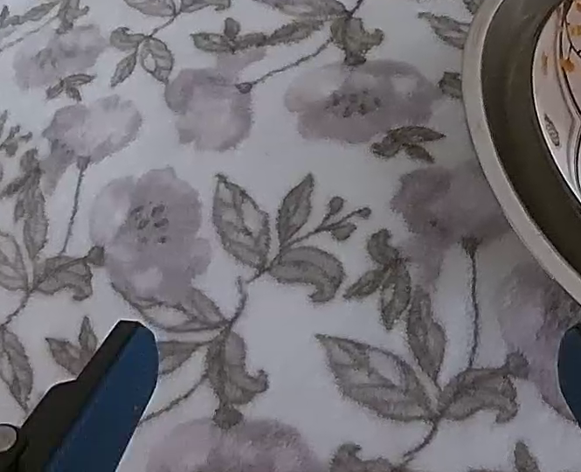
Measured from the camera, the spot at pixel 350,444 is 21 cm away.
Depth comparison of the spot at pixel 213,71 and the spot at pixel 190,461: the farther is the spot at pixel 213,71.
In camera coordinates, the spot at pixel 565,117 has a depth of 21 cm.
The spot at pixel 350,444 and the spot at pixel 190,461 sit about 7 cm from each other.
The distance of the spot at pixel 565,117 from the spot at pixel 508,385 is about 12 cm.
